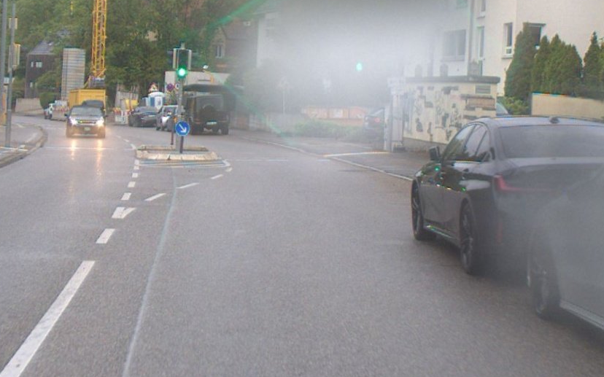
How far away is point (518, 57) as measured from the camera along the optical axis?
46717mm

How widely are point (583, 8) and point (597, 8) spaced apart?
0.62 m

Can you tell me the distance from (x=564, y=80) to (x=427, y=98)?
7.85 meters

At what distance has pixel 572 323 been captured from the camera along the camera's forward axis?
8668 millimetres

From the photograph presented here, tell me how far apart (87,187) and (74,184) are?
107cm

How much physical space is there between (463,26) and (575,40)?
6.87 metres

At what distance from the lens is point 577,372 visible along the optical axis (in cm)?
713

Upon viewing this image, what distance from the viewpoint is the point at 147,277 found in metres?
10.6

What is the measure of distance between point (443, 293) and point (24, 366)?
4.11m

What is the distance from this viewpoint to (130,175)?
82.1 ft

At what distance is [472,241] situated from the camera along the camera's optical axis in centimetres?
1151

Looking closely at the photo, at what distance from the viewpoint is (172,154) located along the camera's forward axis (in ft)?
110

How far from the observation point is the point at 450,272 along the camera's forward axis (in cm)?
1121

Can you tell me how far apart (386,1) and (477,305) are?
6405cm

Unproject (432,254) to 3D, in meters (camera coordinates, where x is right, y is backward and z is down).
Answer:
(1.36, -12.42, 0.65)

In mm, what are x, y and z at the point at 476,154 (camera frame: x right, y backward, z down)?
(1548, -10571, -294)

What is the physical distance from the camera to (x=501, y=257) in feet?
35.6

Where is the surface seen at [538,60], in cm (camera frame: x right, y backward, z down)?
(881, -4434, -457)
